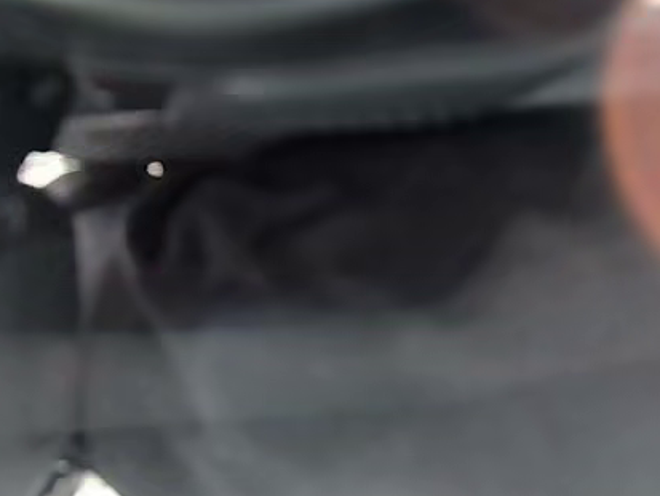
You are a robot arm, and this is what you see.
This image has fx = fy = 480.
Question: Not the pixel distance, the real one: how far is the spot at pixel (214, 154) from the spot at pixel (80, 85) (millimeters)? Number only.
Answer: 31

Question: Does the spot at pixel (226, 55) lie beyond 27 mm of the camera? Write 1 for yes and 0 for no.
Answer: 1

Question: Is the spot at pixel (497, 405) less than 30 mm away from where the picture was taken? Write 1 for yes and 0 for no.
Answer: 0

